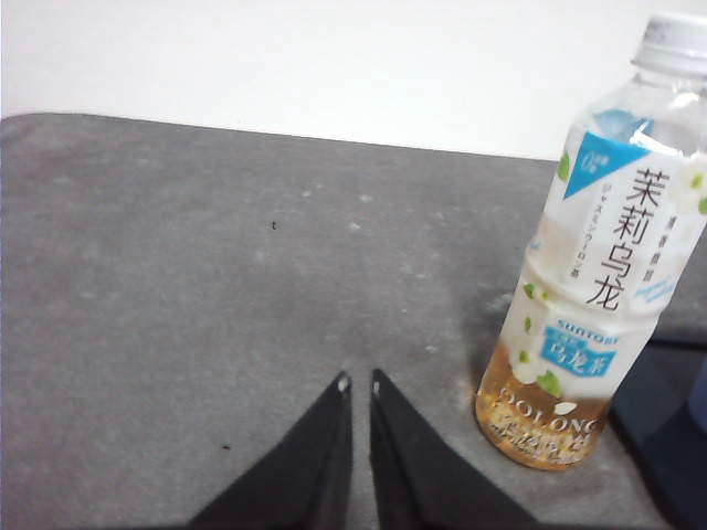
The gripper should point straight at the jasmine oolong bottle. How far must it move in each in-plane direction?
0.096 meters right, then 0.004 meters up
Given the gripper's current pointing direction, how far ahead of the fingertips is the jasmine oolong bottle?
0.086 meters
